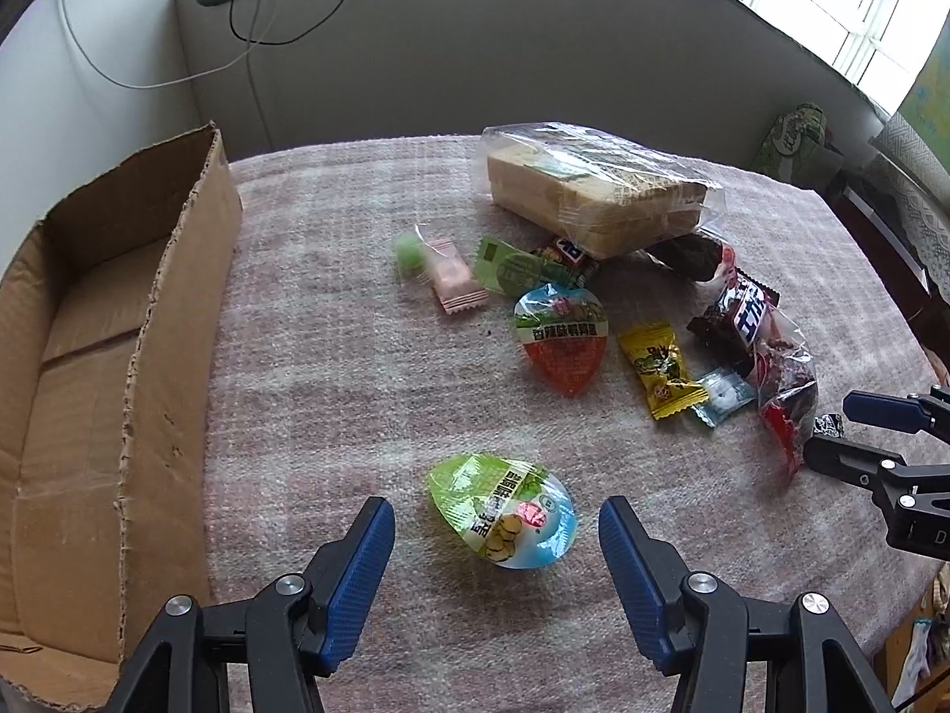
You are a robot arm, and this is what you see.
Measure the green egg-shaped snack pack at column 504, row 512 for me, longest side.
5.0 cm

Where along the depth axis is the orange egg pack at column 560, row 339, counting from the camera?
16.3 cm

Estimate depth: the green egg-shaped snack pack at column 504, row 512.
12.0 cm

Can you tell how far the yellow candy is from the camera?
17.0 cm

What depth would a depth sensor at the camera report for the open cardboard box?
10.8 cm

